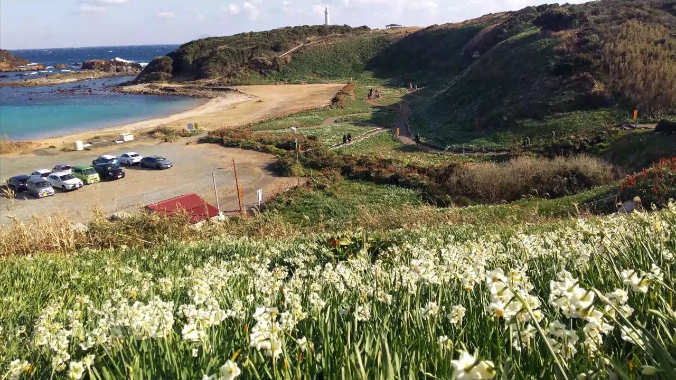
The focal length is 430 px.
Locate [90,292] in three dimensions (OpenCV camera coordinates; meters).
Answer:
(-2.56, 1.06, 4.44)

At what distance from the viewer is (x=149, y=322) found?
6.97ft

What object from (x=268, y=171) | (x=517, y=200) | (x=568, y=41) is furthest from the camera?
(x=568, y=41)

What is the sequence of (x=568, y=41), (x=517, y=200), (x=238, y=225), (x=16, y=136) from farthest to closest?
(x=16, y=136)
(x=568, y=41)
(x=517, y=200)
(x=238, y=225)

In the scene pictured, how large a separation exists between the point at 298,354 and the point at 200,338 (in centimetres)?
47

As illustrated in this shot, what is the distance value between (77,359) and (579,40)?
4590 centimetres

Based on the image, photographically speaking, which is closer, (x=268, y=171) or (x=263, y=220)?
(x=263, y=220)

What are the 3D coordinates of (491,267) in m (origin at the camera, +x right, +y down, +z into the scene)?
(1.32, 0.67, 3.68)

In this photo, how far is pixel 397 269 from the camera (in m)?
3.46

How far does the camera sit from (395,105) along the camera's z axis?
55.6m

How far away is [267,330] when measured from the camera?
1722 mm

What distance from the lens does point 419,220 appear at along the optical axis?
12.8m

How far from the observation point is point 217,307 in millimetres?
2215

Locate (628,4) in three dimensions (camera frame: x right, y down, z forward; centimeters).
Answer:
(3038, -1940, 4491)

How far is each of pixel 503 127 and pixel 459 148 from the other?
5.04 m

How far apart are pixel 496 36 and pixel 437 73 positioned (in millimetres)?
13290

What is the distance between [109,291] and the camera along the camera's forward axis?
4195 millimetres

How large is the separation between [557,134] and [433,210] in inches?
762

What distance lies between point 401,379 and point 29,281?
5.06 meters

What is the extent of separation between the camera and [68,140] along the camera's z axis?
45781 mm

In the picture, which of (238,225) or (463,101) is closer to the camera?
(238,225)

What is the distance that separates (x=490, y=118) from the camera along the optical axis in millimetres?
36000

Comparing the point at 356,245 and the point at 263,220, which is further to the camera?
the point at 263,220
